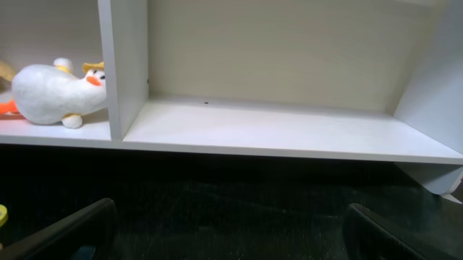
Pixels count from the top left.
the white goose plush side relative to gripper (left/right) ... Left.
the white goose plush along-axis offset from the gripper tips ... 18.0 cm.
